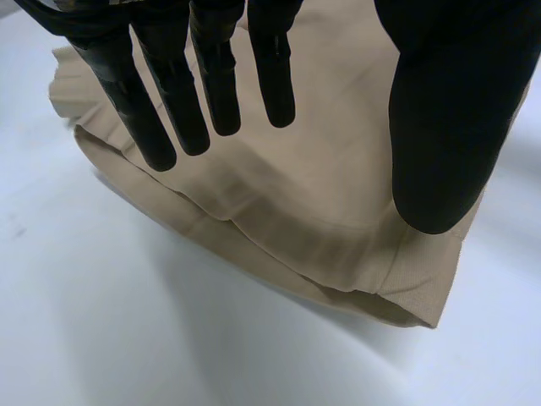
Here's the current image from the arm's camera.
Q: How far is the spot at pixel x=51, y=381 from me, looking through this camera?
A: Roughly 20.2 centimeters.
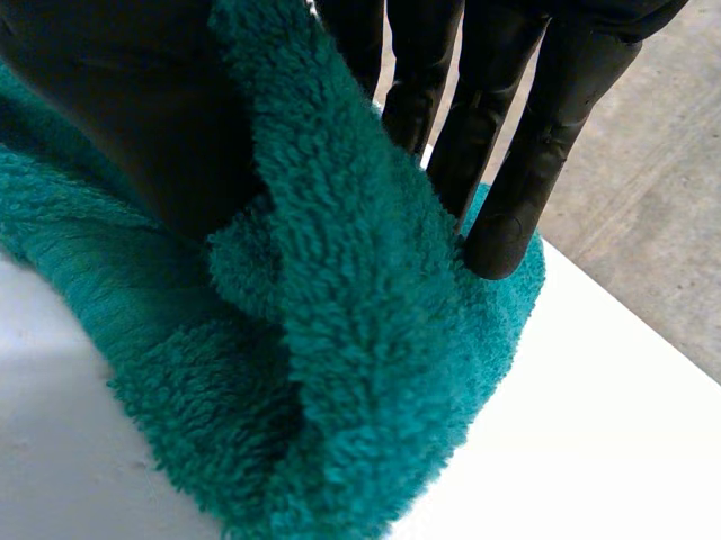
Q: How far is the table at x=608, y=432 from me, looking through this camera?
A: Roughly 20.3 centimeters.
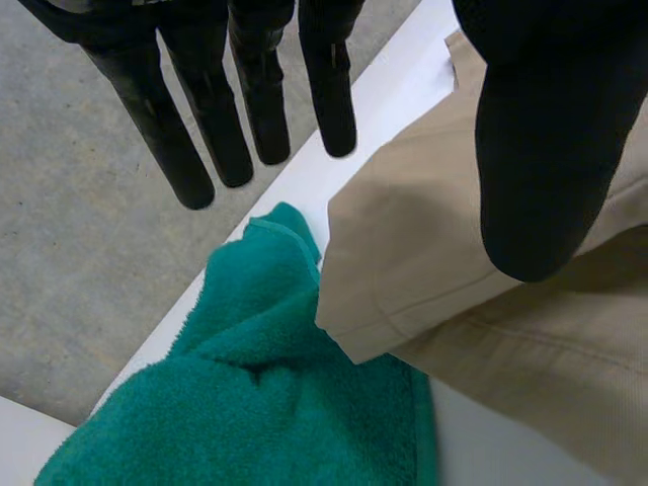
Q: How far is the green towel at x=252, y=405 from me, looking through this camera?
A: Roughly 20.4 centimeters.
